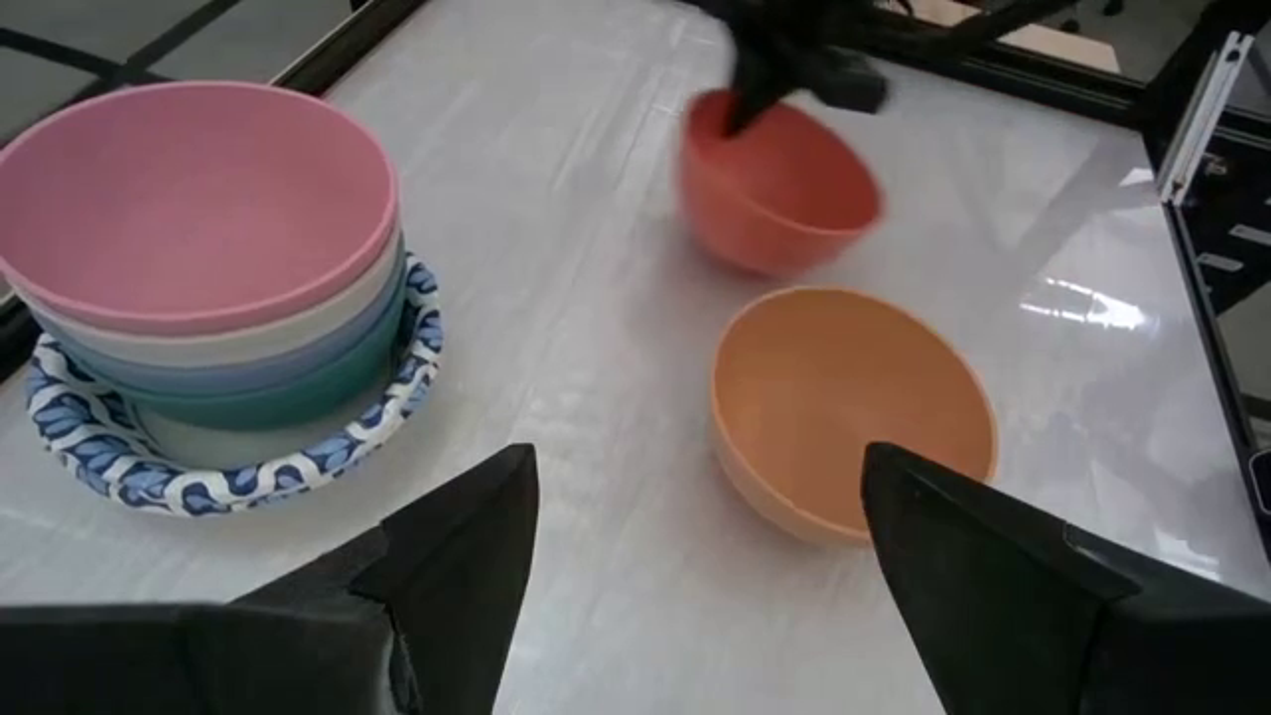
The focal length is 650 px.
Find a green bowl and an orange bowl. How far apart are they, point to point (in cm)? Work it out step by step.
Green bowl: pixel (281, 406), depth ≈ 29.8 cm
Orange bowl: pixel (779, 189), depth ≈ 46.6 cm
Difference in the image plane ≈ 30.6 cm
Depth difference = 46.6 - 29.8 = 16.8 cm
Distance = sqrt(difference in the image plane^2 + depth difference^2) = sqrt(30.6^2 + 16.8^2) = 34.9 cm
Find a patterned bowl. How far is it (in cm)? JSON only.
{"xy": [94, 435], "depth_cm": 28.9}
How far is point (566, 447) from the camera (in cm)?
37.8
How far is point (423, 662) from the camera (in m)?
0.065
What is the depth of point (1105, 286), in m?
0.542
